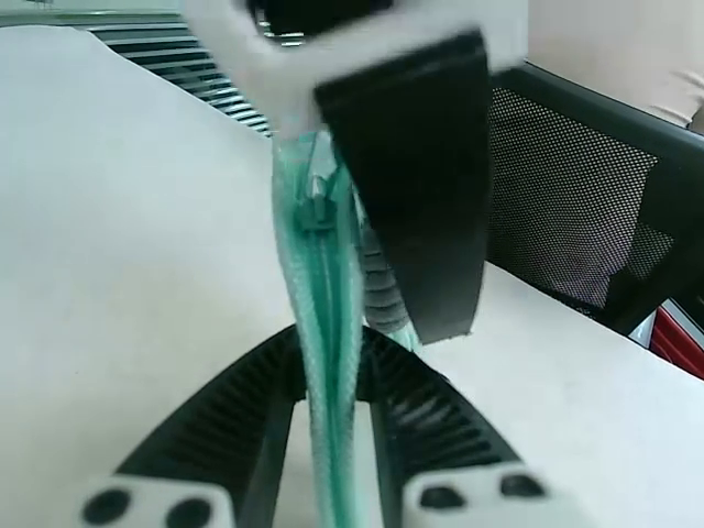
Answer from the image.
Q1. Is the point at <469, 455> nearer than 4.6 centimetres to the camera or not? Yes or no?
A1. no

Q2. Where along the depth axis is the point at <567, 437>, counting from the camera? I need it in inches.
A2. 14.0

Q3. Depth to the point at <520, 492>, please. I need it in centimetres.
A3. 7.7

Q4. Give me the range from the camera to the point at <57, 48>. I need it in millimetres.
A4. 584

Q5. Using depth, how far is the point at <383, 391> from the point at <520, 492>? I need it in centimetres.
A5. 3.7

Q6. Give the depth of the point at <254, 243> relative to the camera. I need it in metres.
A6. 0.416

